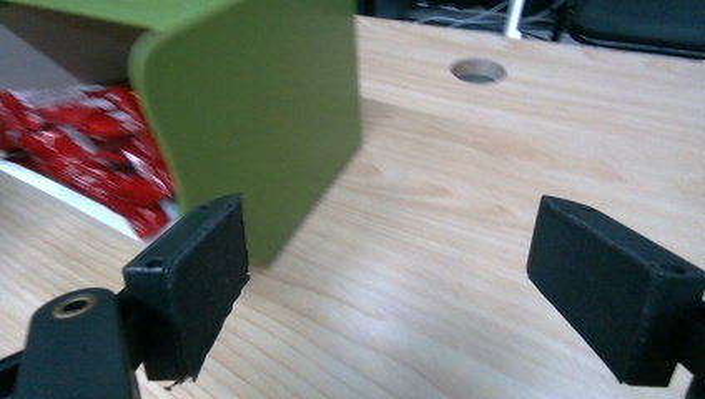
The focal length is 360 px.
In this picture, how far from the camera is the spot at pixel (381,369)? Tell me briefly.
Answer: It's about 6 inches away.
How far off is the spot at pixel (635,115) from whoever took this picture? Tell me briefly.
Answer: Roughly 11 inches.
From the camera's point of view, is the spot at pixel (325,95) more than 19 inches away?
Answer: No
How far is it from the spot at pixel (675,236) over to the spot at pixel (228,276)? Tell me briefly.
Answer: Just about 9 inches.
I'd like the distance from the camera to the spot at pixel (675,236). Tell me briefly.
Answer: Around 8 inches.
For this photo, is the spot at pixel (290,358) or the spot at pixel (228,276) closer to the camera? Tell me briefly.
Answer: the spot at pixel (228,276)
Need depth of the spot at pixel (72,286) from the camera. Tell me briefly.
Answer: Somewhere near 8 inches.
